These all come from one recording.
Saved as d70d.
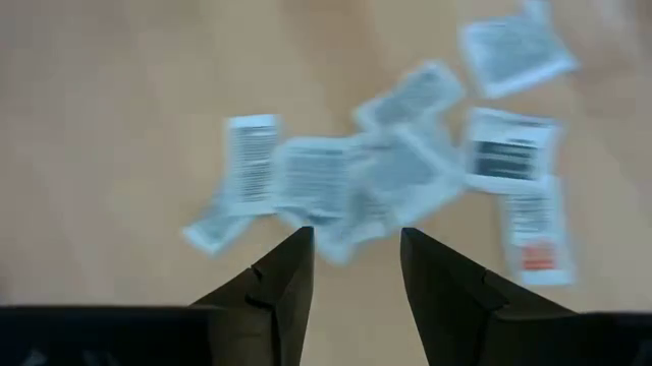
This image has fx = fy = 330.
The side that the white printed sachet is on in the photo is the right.
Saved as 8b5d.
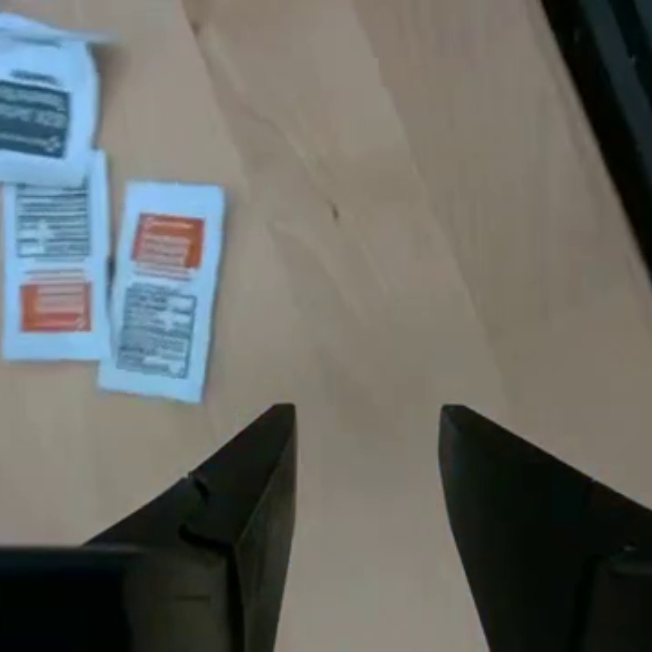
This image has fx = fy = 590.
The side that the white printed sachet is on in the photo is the left.
